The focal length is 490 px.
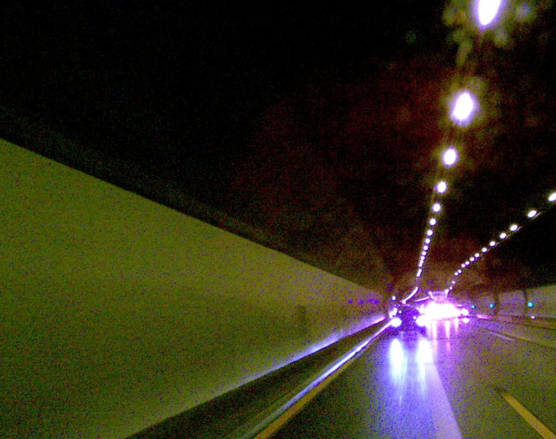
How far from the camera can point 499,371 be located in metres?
12.2

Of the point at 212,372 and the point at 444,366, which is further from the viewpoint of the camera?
the point at 444,366

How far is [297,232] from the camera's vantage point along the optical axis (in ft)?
45.9

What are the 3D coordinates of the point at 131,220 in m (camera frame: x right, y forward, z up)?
(-1.73, 6.99, -0.07)

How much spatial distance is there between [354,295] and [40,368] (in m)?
25.2

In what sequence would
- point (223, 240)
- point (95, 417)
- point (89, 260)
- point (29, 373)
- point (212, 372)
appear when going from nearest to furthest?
1. point (29, 373)
2. point (95, 417)
3. point (89, 260)
4. point (212, 372)
5. point (223, 240)

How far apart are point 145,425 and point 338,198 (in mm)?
10180

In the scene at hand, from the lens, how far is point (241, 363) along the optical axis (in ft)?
33.0

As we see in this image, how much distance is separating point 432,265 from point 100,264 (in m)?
66.8

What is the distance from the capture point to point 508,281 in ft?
175

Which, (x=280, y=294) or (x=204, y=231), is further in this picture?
(x=280, y=294)

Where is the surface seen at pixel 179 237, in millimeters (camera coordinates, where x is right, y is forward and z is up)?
(-1389, 8164, -322)

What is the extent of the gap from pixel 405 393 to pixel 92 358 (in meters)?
6.15

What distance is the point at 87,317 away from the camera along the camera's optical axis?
618 centimetres

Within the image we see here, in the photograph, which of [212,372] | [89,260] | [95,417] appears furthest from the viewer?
[212,372]

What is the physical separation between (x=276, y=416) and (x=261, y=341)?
4445mm

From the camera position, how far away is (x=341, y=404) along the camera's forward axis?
8.16 metres

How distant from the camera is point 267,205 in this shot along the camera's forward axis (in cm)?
1112

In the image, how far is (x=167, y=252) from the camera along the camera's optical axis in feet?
25.9

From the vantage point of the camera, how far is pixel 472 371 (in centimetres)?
1228

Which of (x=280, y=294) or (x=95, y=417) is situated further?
(x=280, y=294)

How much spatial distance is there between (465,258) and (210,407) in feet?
178

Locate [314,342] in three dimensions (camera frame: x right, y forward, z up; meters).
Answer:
(1.25, 16.67, -4.17)
